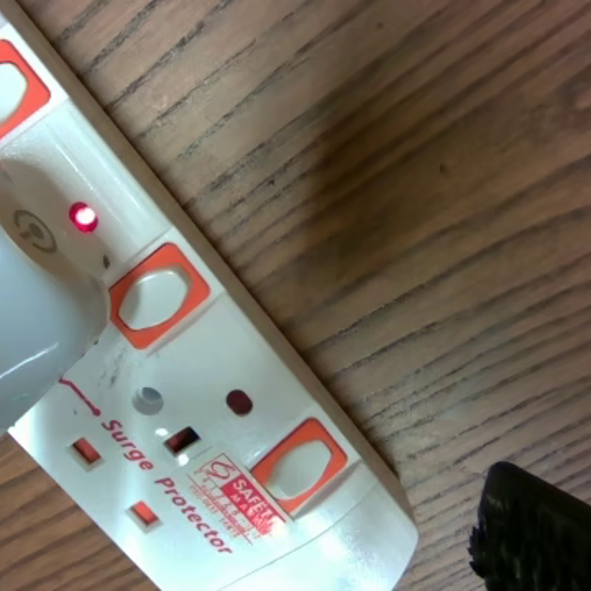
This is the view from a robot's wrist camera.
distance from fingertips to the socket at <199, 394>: 3.2 centimetres.
